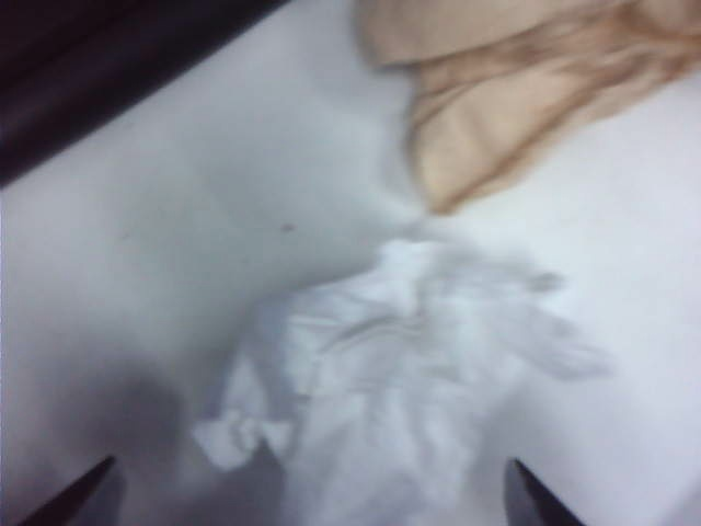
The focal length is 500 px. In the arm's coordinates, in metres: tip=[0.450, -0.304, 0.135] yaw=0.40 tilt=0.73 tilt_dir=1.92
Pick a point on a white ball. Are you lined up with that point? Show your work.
White ball: at (405, 374)
Where the gripper would land if it went straight down: (316, 440)
Gap right in the picture: about 0.024 m
Gap up in the picture: about 0.017 m
Picture right, in the arm's axes = (cos(yaw), sin(yaw)) = (cos(0.40), sin(0.40)) = (0.921, 0.389)
Picture up, in the arm's axes = (-sin(yaw), cos(yaw)) = (-0.389, 0.921)
Move = gap right * picture right + gap up * picture up = 0.024 * (0.921, 0.389) + 0.017 * (-0.389, 0.921) = (0.015, 0.025) m
Target = tip + move = (0.450, -0.304) + (0.015, 0.025) = (0.465, -0.279) m
Distance to move = sqrt(0.015^2 + 0.025^2) = 0.029 m
Lined up (within 0.02 m)? 0.029 >= 0.02, so no
